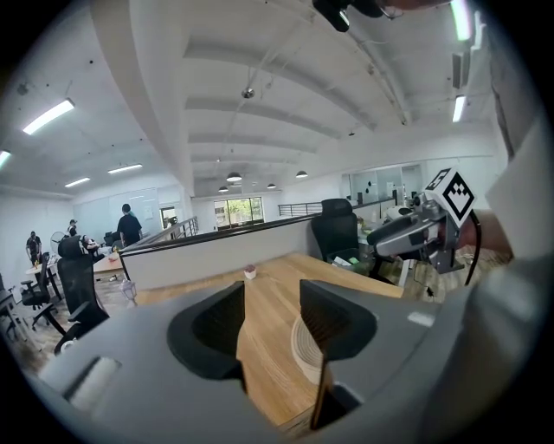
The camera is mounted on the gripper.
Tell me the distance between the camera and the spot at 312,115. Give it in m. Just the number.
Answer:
3.42
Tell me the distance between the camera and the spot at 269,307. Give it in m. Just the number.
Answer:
0.49
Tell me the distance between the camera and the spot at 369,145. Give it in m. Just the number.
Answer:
3.93
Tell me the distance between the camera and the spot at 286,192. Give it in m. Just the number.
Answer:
6.58
